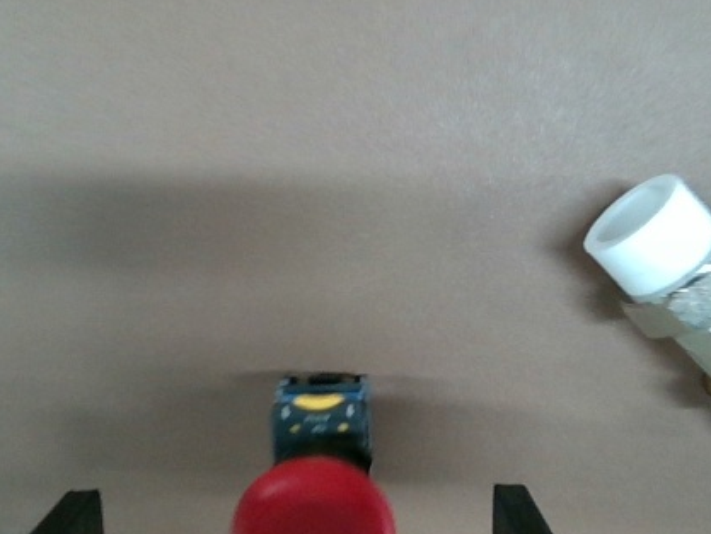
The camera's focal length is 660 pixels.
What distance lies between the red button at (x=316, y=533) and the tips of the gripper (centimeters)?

1.4 centimeters

